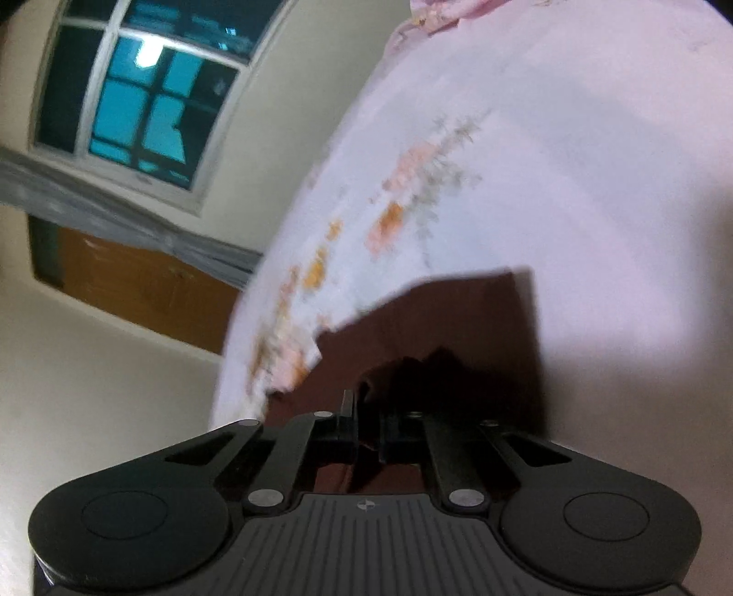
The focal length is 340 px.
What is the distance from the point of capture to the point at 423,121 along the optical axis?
33.3cm

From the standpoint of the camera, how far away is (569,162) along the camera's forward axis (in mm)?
150

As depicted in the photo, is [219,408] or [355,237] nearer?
[355,237]

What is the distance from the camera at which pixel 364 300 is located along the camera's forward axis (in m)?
0.320

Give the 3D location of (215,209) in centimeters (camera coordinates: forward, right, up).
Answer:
(174.3, -86.7, 62.3)

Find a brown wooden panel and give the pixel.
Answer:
[138, 284]

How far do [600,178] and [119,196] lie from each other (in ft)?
7.373

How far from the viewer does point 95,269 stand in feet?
6.217

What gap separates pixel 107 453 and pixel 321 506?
2550 millimetres

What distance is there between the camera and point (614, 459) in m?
0.095

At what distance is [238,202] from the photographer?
1.718 m

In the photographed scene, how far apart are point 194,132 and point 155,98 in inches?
12.92

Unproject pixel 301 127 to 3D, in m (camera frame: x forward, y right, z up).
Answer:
(1.454, -0.321, 0.932)

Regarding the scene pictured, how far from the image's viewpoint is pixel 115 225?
152.8 centimetres

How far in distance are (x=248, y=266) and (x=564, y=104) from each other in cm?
190.4

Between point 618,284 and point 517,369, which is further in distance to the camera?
point 517,369

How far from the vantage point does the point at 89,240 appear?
5.647ft

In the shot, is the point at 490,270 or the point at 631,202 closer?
the point at 631,202
